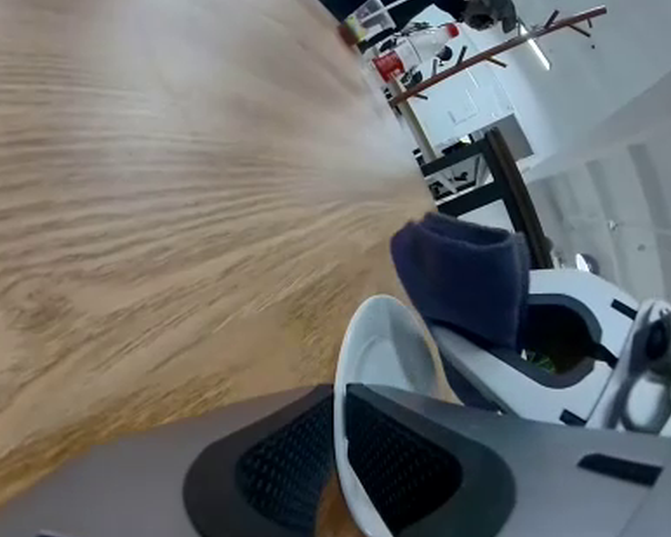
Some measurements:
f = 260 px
white plate (x, y) = x=383, y=344
